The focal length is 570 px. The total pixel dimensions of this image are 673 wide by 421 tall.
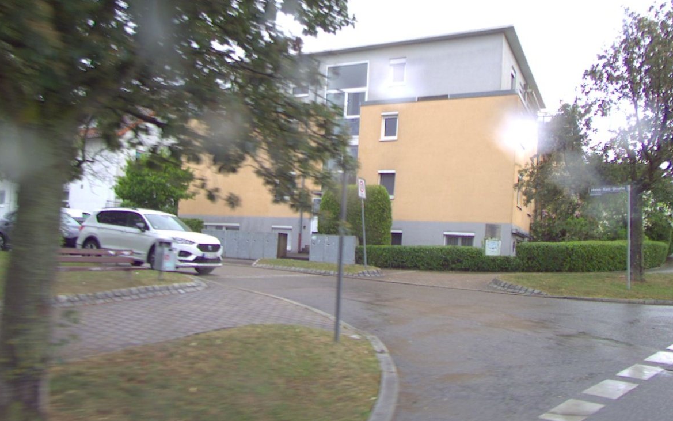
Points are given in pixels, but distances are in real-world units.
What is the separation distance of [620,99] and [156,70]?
1406cm

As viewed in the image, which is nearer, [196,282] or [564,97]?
[196,282]

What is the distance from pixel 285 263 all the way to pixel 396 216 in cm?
899

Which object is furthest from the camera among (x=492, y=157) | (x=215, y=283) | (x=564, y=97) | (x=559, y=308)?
(x=492, y=157)

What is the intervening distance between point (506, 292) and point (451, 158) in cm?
1241

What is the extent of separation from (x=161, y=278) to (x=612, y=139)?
13.3m

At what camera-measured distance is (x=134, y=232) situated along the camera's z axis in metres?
14.8

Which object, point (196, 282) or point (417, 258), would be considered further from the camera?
point (417, 258)

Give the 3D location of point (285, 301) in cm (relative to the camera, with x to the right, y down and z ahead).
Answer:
(-92, 157, 1016)

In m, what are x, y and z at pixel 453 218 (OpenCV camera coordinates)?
(5.20, 0.37, 25.99)

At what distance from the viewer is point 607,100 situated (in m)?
14.9

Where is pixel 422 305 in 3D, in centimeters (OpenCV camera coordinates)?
(161, 173, 1085)

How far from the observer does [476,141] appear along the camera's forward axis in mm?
25861

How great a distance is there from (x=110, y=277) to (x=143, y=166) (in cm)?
616

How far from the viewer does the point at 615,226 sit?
1008 inches

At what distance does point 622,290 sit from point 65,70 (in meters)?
14.5

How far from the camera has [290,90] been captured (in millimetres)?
5160

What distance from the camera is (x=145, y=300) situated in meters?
9.50

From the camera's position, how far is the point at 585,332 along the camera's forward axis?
8614 millimetres

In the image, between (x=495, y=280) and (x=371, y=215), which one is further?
(x=371, y=215)

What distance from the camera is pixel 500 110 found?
83.8 feet

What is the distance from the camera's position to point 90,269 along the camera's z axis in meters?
11.7

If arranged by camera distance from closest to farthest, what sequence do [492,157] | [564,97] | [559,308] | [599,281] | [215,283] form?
[559,308] < [215,283] < [599,281] < [564,97] < [492,157]
